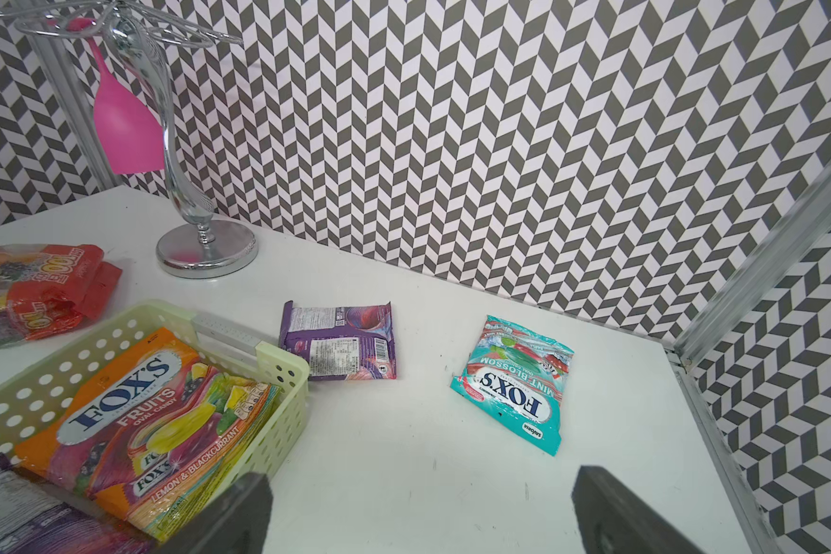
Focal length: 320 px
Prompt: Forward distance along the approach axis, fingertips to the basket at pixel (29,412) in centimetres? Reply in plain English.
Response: Along where the gripper points, the separation between its tips and the basket is 15.1 cm.

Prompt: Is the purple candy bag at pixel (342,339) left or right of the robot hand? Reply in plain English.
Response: Relative to my fingers, the purple candy bag at pixel (342,339) is on my left.

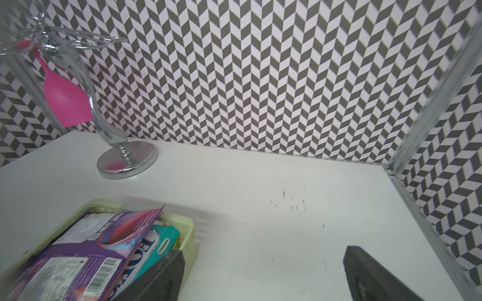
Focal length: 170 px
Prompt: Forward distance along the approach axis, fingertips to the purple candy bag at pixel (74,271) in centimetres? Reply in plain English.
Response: Along where the gripper points, the separation between its tips and the purple candy bag is 7.6 cm.

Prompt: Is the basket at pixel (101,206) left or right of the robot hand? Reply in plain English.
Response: Relative to my fingers, the basket is on my left.

